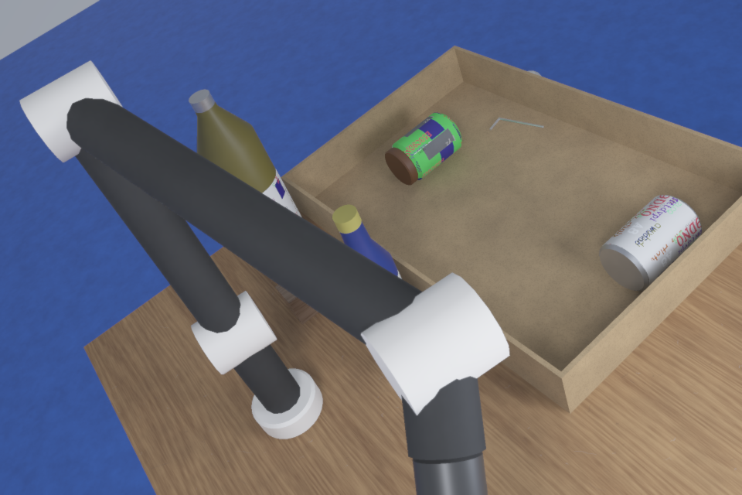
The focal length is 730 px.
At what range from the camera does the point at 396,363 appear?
45.0cm

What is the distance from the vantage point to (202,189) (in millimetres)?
568

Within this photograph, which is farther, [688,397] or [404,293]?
[688,397]

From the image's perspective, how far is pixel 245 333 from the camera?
2.669 ft

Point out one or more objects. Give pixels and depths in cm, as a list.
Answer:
- can [650,242]: 87.4 cm

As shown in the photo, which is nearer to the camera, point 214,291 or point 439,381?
point 439,381

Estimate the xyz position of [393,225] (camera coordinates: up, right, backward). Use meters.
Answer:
(0.035, 0.035, -1.139)

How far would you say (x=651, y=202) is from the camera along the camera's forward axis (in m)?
0.92

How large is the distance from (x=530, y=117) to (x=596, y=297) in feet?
1.30

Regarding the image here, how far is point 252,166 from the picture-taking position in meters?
1.02

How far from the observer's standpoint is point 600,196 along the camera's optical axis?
1043mm

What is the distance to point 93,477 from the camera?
2.17 m

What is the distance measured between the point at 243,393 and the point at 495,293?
0.37 m

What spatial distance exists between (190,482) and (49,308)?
2.12 meters

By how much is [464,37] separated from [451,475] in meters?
2.93

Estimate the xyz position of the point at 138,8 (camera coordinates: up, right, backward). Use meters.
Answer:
(1.516, -1.472, -4.607)

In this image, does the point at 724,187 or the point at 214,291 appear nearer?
the point at 214,291

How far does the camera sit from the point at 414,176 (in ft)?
3.79
